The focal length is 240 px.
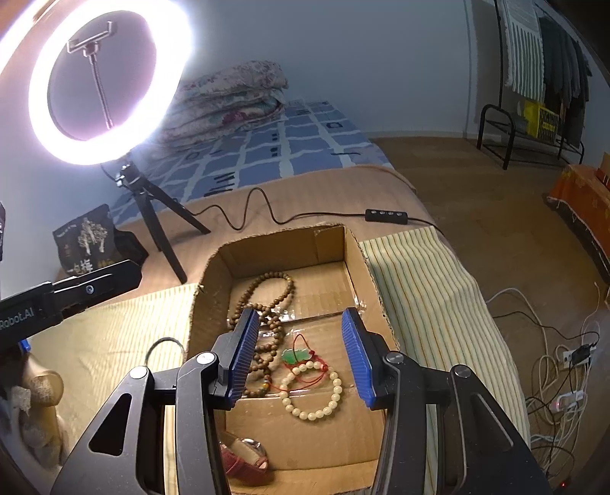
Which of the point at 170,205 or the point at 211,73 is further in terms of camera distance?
the point at 211,73

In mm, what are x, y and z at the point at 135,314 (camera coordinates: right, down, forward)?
(-262, 97, 300)

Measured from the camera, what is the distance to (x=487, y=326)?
207 millimetres

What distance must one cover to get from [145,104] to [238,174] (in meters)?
0.401

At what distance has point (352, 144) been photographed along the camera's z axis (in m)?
0.633

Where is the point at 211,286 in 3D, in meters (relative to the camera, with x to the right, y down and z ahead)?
(-0.102, 0.039, 0.256)

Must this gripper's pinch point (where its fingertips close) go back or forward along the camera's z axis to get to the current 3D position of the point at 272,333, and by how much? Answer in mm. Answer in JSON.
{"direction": "forward", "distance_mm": 119}

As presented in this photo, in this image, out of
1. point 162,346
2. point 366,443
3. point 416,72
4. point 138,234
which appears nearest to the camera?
point 366,443

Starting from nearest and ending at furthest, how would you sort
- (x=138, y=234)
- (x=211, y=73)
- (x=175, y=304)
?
(x=175, y=304) < (x=138, y=234) < (x=211, y=73)

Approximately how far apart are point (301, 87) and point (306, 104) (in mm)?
162

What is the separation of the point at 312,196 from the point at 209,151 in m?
0.612

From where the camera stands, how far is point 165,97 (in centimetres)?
20.3

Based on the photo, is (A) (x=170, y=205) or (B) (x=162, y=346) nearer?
(B) (x=162, y=346)

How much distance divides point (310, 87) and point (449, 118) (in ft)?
3.545

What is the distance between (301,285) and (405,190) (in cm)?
29.2

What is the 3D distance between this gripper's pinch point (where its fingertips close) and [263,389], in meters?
0.129

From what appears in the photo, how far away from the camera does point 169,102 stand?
0.212m

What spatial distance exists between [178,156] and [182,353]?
0.926 m

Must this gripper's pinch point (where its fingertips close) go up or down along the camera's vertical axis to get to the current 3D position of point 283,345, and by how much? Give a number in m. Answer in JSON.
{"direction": "down", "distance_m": 0.062}

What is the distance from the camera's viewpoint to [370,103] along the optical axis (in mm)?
1281

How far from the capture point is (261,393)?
7.92 inches

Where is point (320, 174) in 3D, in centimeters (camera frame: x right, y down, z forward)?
(4.5, -17.2, 49.1)

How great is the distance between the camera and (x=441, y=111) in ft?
4.152

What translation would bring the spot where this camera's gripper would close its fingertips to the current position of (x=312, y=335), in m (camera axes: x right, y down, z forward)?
(0.012, 0.051, 0.111)

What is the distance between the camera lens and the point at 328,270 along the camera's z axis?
0.296 metres

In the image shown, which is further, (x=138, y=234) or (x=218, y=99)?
(x=218, y=99)

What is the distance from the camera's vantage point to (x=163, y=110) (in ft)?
0.703
